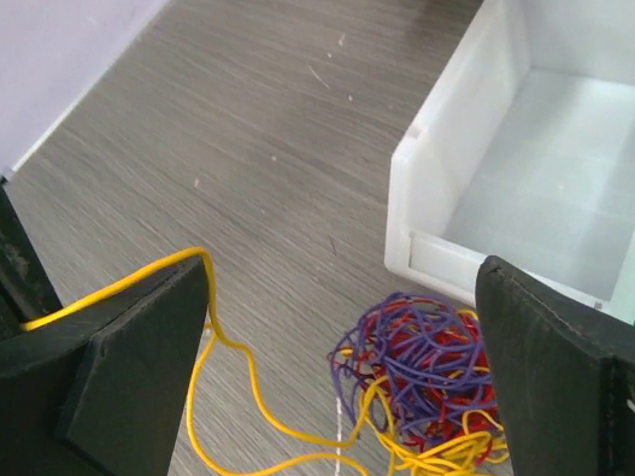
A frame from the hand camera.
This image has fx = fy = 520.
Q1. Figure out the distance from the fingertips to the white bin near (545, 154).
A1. 207 millimetres

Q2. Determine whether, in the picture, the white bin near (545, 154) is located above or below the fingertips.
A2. above

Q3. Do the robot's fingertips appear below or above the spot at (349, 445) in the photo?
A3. above

